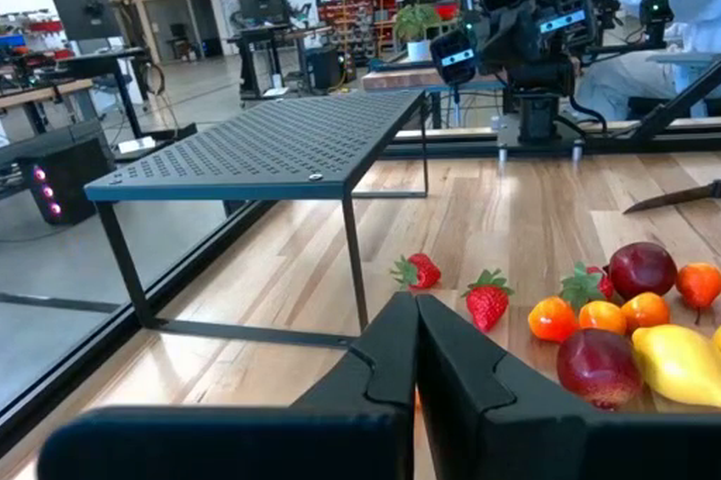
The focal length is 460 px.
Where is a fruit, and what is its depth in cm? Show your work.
Pixel: (679, 359)
Endpoints: (682, 401), (692, 331)
Size in pixels = sqrt((692 - 682)^2 + (401 - 331)^2) = 71 px
Real size: about 4.3 cm
Depth = focal length * real size / size in pixels = 460 * 4.3 / 71 = 27.9 cm
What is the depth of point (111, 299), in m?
2.115
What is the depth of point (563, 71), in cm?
64.5
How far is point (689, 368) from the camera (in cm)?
26.6
